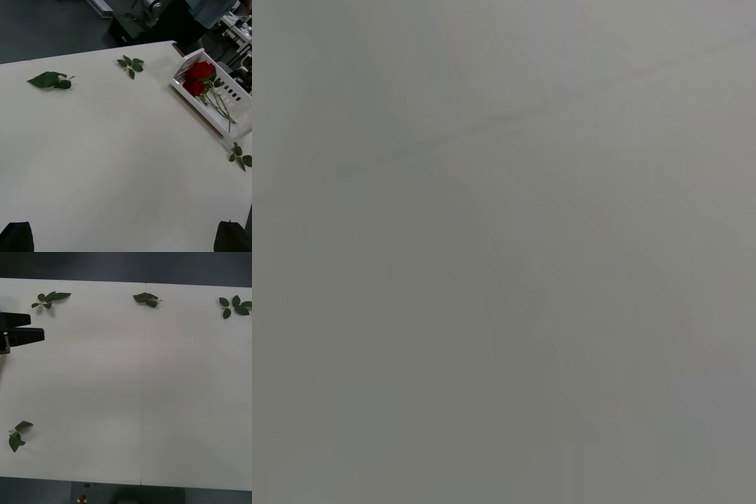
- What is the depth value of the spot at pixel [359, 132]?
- 49.5 centimeters.
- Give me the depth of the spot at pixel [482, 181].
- 47.1 centimeters.
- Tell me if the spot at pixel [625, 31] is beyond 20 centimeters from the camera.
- Yes.
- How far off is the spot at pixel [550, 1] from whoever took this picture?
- 51.3 centimeters.
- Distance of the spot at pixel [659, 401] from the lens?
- 41.4 centimeters.
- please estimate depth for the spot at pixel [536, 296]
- 44.1 centimeters.
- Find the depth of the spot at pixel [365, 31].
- 52.5 centimeters.
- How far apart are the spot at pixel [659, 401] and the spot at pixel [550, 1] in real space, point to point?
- 24.9 centimeters.
